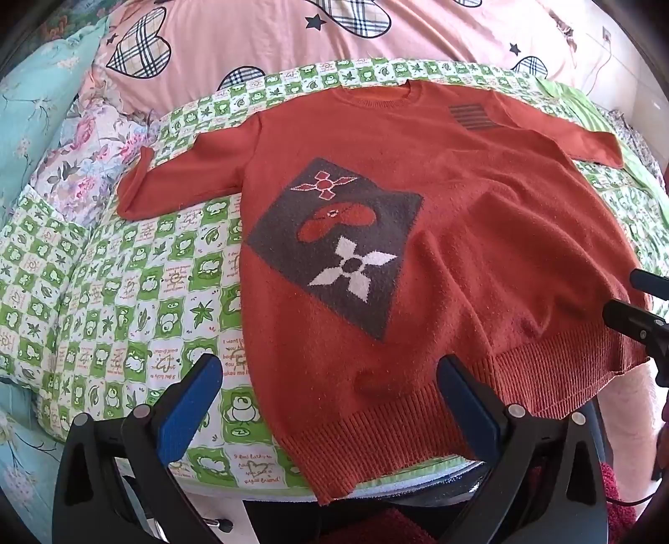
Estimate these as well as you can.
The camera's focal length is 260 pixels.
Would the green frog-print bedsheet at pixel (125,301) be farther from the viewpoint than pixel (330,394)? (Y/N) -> Y
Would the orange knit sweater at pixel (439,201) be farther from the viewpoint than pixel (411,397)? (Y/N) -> Y
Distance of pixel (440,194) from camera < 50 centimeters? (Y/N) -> Y
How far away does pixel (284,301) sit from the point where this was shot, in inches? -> 7.6 inches
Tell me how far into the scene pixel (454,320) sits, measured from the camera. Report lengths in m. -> 0.153 meters
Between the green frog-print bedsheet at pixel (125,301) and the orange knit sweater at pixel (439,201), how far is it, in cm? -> 36.6 centimeters
